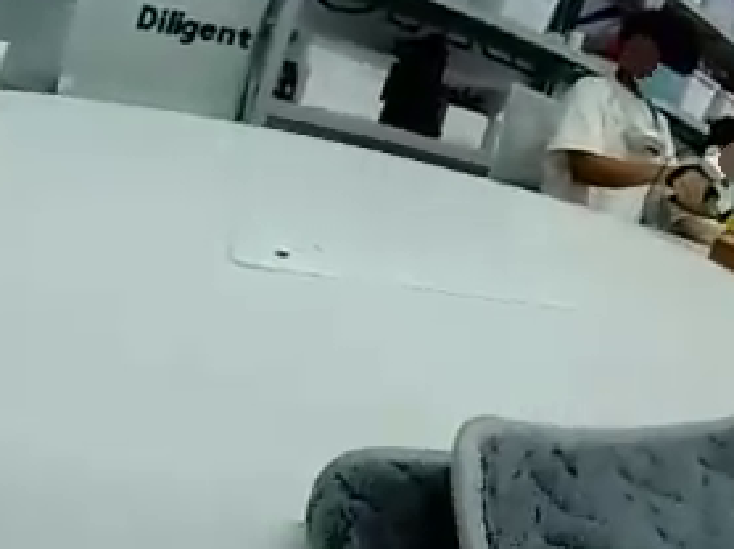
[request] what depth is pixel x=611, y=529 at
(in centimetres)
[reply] 13.5 centimetres
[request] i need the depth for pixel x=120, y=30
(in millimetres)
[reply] 2104 millimetres
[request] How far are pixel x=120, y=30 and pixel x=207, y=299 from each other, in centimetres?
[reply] 236.3 centimetres
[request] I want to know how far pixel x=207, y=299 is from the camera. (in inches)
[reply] 10.4 inches
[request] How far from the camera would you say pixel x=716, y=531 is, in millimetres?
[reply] 141 millimetres
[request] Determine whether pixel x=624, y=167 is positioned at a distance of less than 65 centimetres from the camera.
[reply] no
